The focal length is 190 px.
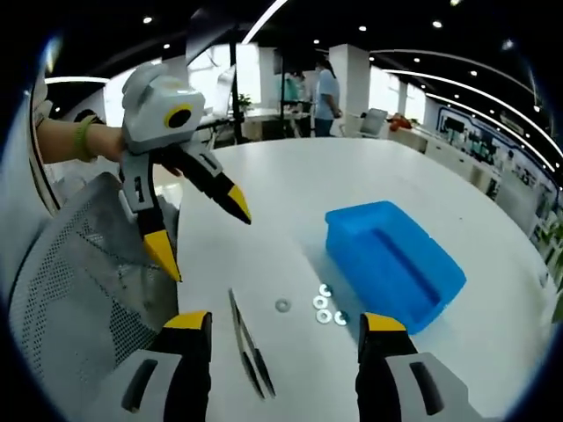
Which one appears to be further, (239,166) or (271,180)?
(239,166)

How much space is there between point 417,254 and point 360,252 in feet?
0.356

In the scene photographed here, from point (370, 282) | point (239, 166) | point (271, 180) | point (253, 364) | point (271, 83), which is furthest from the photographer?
point (271, 83)

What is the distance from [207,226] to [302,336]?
0.217 metres

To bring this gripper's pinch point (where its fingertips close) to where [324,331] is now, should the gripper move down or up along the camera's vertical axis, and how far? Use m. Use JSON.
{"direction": "down", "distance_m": 0.042}

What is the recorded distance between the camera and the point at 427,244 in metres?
0.185

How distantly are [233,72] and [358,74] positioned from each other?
3.849 m

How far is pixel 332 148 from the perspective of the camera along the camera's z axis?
0.648m

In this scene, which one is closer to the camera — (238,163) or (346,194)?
(346,194)

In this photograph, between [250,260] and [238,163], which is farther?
[238,163]

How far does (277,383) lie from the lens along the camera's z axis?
0.386 ft

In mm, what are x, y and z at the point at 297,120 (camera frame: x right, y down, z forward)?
(170, -1332, 2061)

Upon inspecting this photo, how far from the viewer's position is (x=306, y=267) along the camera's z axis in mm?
222

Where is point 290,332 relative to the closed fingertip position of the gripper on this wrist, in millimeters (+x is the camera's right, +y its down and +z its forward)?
(2, 41, 33)

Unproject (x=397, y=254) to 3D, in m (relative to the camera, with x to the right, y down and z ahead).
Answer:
(0.162, 0.041, 0.229)

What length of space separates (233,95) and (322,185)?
702mm

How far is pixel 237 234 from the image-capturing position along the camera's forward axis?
0.269 m

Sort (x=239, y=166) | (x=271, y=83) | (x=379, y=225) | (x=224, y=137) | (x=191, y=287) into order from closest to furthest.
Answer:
(x=191, y=287) < (x=379, y=225) < (x=239, y=166) < (x=224, y=137) < (x=271, y=83)

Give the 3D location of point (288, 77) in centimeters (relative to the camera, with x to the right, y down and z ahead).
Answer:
(3.7, -141.6, 135.8)

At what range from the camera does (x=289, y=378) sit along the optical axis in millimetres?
122

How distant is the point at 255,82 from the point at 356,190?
445.3 cm

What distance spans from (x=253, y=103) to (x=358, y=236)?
4.520 m

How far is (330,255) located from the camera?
237mm

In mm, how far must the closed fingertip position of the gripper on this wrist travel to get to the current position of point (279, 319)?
55

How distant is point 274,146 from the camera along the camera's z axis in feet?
2.113

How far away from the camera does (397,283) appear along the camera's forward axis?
0.636ft

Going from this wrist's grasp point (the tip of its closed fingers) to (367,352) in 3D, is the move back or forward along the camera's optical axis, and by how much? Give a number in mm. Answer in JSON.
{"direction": "back", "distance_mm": 59}
